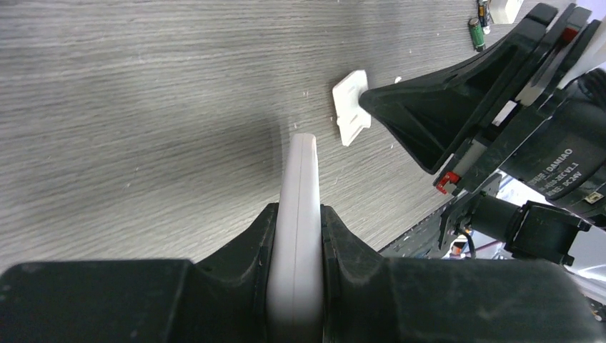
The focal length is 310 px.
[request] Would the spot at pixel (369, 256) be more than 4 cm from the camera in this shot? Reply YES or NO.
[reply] YES
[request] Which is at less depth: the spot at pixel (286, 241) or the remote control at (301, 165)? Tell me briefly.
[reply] That would be the spot at pixel (286, 241).
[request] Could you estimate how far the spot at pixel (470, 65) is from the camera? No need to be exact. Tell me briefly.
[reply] I'd say 18 cm.
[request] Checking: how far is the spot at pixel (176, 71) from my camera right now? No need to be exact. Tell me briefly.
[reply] I'd say 15 cm.
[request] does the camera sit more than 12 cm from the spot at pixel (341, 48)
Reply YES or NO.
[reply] YES
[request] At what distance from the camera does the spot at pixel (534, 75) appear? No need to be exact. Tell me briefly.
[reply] About 14 cm.
